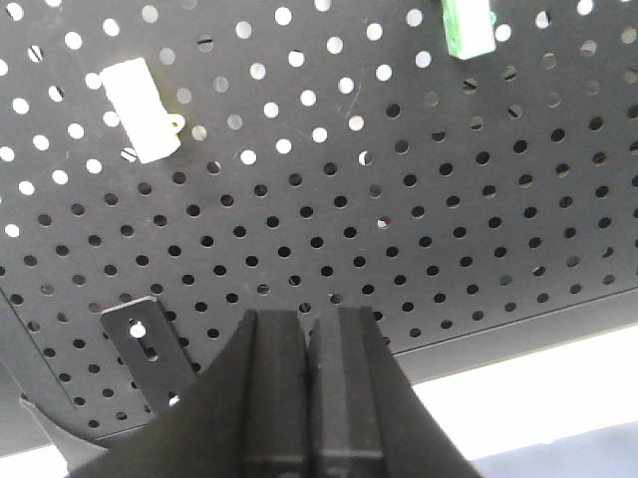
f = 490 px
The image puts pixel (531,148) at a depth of 206 millimeters.
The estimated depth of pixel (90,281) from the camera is 225 millimeters.
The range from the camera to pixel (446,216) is 217 millimeters.
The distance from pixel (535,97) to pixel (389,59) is 62 millimeters.
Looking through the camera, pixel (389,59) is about 191 millimeters away.
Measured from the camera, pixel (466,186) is 212 millimeters away.
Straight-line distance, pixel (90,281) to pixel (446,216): 163 millimeters.
